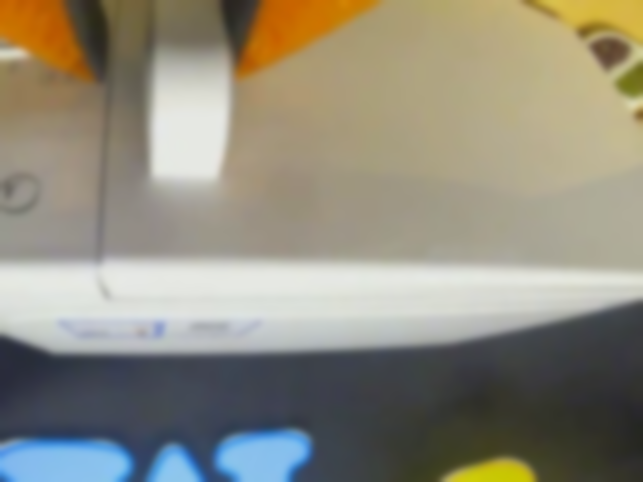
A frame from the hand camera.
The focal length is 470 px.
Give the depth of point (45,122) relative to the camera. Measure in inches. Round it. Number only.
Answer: 5
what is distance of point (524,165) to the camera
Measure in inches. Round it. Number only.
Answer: 7
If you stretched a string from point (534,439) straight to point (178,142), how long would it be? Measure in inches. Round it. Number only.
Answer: 28
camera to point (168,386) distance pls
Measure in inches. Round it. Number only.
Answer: 18
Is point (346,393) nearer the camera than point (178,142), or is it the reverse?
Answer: point (178,142)
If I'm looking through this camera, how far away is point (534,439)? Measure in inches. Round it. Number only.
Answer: 24
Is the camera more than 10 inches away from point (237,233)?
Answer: No.
